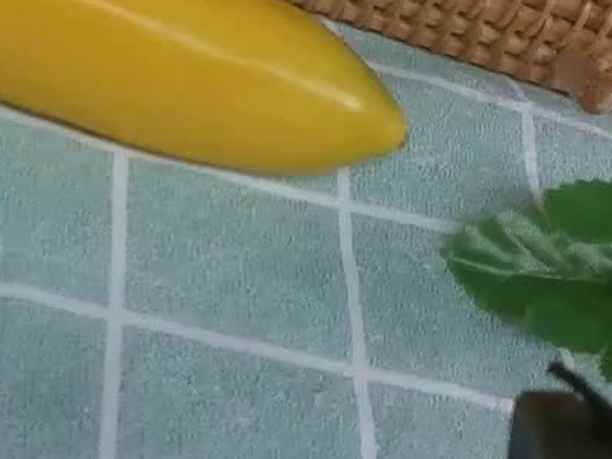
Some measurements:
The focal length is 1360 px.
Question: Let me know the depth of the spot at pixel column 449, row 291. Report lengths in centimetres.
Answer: Somewhere near 30.2 centimetres.

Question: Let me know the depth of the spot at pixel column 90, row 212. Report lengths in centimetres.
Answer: Somewhere near 26.8 centimetres.

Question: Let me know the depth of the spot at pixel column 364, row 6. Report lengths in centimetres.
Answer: Somewhere near 30.1 centimetres.

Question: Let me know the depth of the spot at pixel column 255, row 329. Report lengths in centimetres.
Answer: Somewhere near 26.9 centimetres.

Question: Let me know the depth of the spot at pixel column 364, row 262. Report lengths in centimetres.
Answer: Somewhere near 29.6 centimetres.

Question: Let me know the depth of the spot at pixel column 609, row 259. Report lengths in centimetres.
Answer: Somewhere near 29.5 centimetres.

